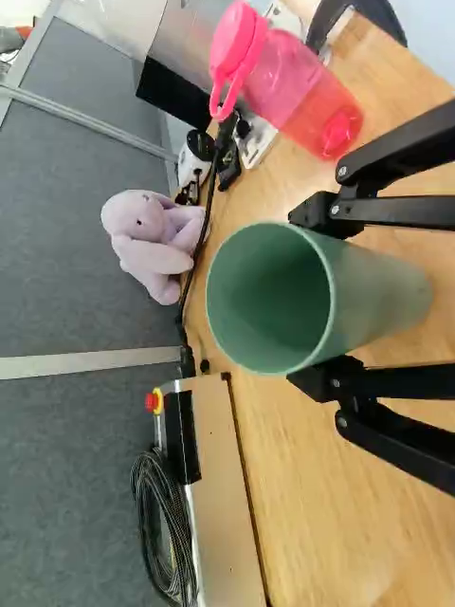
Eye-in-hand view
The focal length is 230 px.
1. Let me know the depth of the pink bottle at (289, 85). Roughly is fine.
20 cm
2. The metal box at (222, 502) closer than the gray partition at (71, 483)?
yes
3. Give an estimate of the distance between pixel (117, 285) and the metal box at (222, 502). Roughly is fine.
50 cm
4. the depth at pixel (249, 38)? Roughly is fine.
17 cm
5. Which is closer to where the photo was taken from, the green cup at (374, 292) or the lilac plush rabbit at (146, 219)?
the green cup
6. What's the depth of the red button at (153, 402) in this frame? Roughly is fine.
39 cm
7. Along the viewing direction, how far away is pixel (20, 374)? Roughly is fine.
40 cm
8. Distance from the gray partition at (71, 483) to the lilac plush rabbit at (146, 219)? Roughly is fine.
48 cm
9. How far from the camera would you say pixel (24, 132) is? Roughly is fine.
64 cm
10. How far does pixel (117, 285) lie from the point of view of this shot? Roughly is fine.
59 cm
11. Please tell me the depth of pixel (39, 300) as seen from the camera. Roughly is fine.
48 cm
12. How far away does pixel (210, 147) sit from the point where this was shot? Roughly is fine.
49 cm
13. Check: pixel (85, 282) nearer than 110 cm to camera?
yes
